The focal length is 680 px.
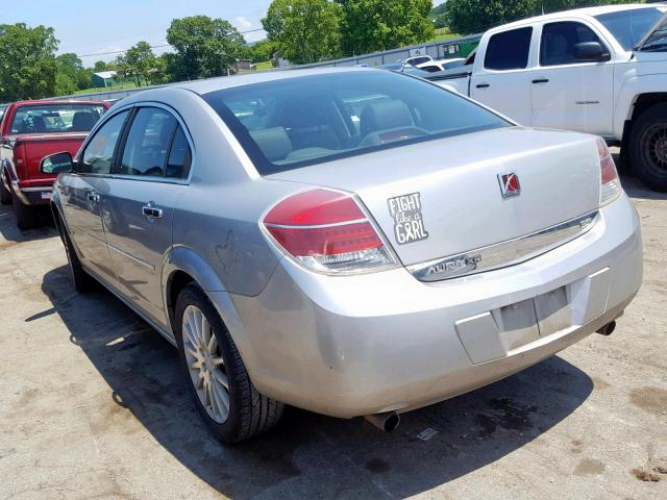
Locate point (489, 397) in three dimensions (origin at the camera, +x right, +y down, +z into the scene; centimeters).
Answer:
(77, 73, 336)

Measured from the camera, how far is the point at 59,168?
5.39 meters

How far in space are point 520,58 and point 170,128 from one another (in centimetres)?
585

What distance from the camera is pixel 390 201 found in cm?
247

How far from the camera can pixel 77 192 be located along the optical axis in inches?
193

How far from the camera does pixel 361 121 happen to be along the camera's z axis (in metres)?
3.48

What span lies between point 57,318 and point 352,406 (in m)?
3.76

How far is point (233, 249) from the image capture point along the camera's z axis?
2713mm

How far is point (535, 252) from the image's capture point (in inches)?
106

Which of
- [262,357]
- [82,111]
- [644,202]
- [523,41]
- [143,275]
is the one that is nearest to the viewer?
[262,357]

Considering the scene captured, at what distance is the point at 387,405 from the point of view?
2.47 meters

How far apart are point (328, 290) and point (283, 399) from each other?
1.85 ft

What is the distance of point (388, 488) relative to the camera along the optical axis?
273 centimetres

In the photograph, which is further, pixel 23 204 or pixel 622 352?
pixel 23 204

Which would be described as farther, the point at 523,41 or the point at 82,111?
the point at 82,111

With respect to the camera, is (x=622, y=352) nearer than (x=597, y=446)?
No

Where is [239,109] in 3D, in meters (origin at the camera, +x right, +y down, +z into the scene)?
(-0.45, -0.68, 3.27)

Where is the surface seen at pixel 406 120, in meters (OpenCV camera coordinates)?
(0.37, -0.65, 3.42)

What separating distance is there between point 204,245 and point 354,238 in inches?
32.0

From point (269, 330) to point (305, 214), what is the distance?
18.8 inches

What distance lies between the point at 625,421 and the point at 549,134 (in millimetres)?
1316

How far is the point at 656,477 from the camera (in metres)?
2.59

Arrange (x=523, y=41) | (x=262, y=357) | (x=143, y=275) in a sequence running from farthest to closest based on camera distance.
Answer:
(x=523, y=41), (x=143, y=275), (x=262, y=357)
